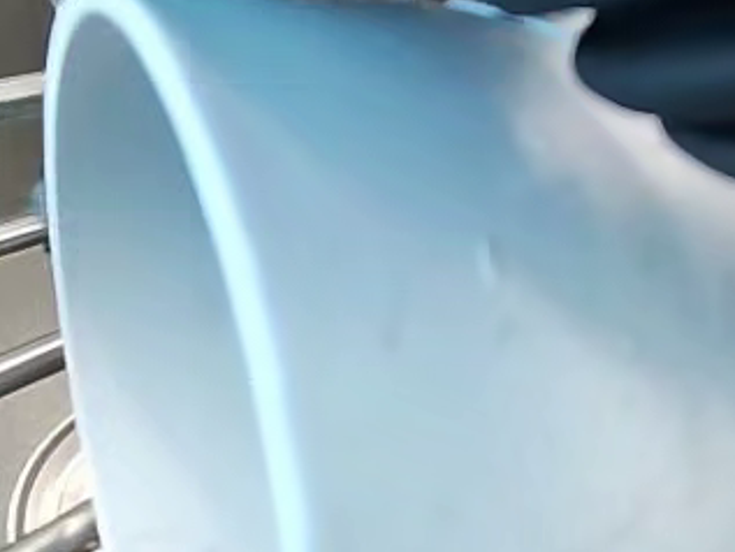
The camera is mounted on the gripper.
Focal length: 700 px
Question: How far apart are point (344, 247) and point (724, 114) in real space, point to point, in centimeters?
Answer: 3.4 centimeters

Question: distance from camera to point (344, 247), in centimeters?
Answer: 6.4 centimeters

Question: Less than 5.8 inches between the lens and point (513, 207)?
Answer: yes

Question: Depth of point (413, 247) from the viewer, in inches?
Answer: 2.6 inches

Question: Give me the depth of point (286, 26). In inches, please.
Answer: 2.7 inches

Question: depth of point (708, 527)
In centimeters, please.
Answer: 7.9 centimeters

